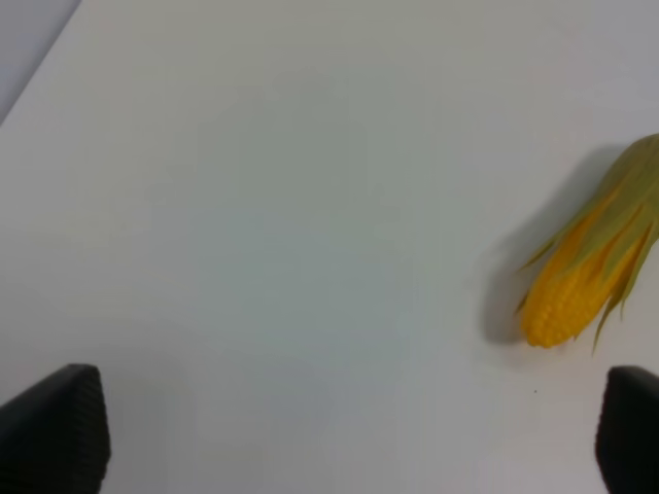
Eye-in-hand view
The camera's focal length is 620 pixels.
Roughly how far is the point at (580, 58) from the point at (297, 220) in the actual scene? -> 27.3 cm.
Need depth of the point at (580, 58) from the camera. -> 51.0 cm.
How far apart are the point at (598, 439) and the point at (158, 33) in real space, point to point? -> 45.5 cm.
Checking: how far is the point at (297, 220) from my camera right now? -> 43.2 cm.
